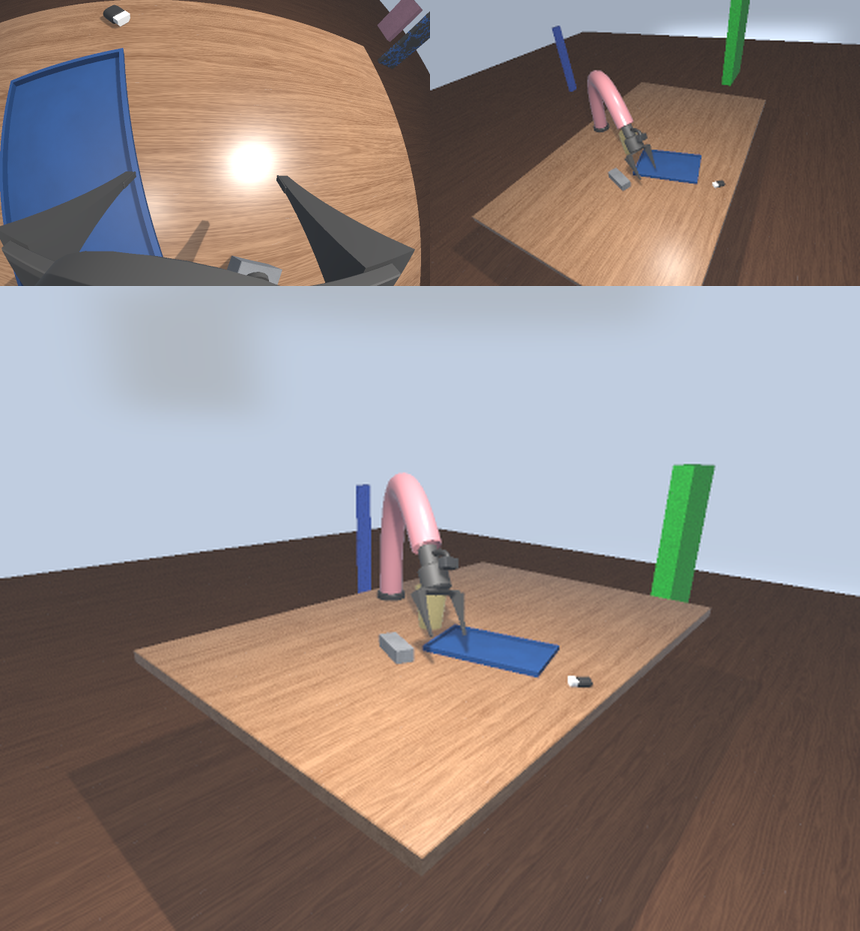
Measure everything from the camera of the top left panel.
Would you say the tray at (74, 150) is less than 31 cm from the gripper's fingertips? Yes
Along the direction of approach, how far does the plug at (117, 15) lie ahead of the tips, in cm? Close to 14.9 cm.
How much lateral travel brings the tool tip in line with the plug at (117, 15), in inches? About 5.6 in to the left, I think.
